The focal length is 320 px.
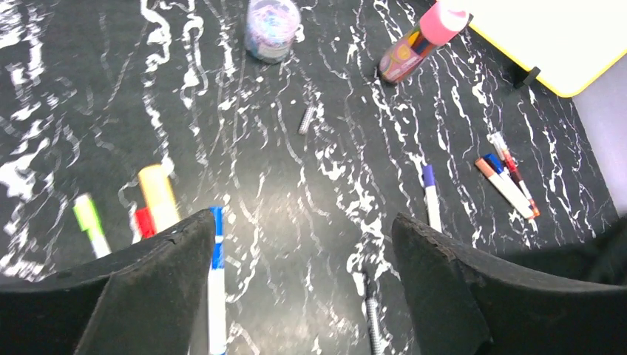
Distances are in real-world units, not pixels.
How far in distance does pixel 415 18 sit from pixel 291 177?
34.7cm

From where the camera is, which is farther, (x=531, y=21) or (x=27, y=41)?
(x=531, y=21)

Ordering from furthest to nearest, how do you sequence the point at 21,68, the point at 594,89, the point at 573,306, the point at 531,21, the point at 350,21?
the point at 594,89 > the point at 531,21 > the point at 350,21 > the point at 21,68 > the point at 573,306

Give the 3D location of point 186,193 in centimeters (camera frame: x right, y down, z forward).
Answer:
(-12.6, 1.3, 33.2)

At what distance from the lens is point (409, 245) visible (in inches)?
4.90

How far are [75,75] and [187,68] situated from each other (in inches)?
4.34

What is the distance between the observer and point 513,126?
1.722 feet

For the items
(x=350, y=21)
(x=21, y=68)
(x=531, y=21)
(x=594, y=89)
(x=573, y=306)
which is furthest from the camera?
(x=594, y=89)

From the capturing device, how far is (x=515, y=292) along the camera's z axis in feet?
0.202

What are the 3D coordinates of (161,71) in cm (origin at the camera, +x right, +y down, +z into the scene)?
(-16.3, -12.1, 35.3)

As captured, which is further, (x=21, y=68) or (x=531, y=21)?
(x=531, y=21)

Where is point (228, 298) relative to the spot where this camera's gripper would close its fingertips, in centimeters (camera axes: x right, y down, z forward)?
(-7.8, 10.1, 17.2)

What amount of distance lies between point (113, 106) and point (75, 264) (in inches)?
6.25

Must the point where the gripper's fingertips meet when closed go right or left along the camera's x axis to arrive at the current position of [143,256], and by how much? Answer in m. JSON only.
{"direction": "left", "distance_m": 0.044}

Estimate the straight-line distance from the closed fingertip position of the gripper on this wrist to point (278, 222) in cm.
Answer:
21.2

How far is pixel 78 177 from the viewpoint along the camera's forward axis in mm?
303

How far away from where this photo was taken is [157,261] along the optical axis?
9.2 centimetres

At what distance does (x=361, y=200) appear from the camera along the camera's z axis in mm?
398

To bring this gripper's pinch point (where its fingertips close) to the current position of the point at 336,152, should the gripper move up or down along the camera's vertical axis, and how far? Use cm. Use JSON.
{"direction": "up", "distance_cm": 5.3}

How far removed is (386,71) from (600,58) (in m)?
0.374

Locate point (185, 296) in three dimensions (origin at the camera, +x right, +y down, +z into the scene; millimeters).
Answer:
(-44, 42, 114)

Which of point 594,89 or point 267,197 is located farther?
point 594,89

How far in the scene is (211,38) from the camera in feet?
1.254

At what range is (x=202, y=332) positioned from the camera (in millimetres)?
306

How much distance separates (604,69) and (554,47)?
0.090 metres

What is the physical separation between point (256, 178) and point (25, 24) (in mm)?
278

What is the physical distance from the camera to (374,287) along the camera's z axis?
376mm
